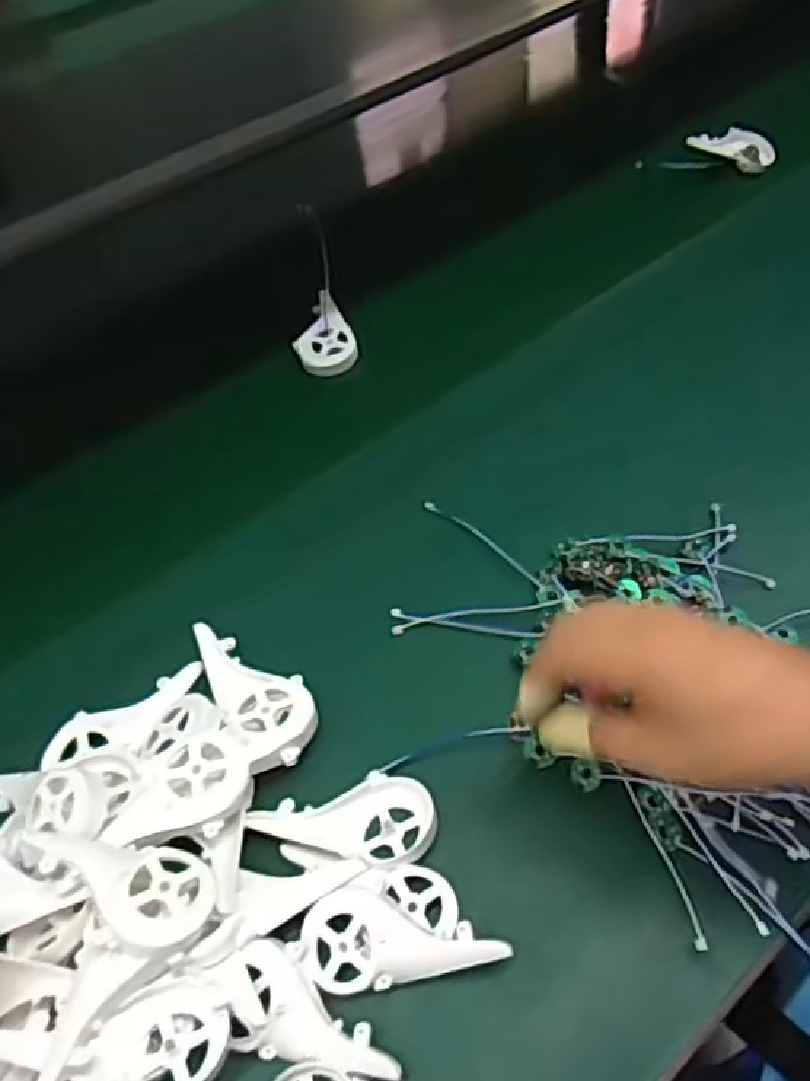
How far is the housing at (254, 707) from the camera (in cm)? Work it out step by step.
Edges: (202, 621), (282, 767)
Actual size ≈ 9.0 cm
Size in pixels = sqrt((282 - 202)^2 + (767 - 621)^2) = 166 px
Focal length ≈ 820 px
Distance = focal length * actual size / size in pixels = 820 * 9.0 / 166 = 44.5 cm
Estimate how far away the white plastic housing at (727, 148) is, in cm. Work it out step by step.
Edges: (688, 136), (764, 172)
Actual size ≈ 8.0 cm
Size in pixels = sqrt((764 - 688)^2 + (172 - 136)^2) = 84 px
Distance = focal length * actual size / size in pixels = 820 * 8.0 / 84 = 78.1 cm
